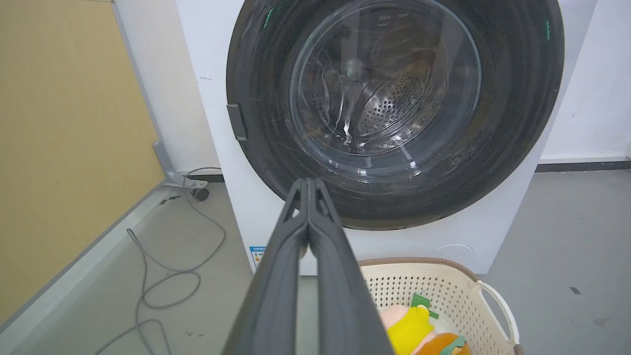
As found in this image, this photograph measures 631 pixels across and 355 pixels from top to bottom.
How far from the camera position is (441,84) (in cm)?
41.5

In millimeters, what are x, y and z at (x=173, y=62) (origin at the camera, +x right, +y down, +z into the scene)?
(-526, -413, 895)

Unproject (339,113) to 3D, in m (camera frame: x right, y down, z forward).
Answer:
(0.051, -0.114, 0.465)

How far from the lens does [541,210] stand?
2.625ft

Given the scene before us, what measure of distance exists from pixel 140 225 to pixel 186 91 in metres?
0.56

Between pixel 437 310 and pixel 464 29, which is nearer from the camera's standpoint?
pixel 464 29

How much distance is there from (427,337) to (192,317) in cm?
54.9

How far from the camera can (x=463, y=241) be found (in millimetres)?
539

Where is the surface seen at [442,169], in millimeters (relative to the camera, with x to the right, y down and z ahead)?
(229, -4, 424)

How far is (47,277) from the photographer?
62.2 centimetres

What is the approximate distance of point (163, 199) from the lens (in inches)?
42.33

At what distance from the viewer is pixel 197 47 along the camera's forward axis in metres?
0.37

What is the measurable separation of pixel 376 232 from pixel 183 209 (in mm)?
832

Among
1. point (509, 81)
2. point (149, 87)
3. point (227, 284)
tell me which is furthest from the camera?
point (149, 87)

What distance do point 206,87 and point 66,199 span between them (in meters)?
0.66

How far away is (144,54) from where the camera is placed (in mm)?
882

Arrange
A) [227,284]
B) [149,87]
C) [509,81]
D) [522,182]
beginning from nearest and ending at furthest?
[509,81] → [522,182] → [227,284] → [149,87]

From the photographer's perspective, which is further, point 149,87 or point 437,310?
point 149,87

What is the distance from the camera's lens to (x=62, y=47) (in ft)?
2.12

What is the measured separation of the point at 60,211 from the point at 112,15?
666 mm

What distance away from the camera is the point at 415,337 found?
0.45 m

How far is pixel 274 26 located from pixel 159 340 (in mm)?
720

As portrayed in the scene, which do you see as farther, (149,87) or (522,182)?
(149,87)
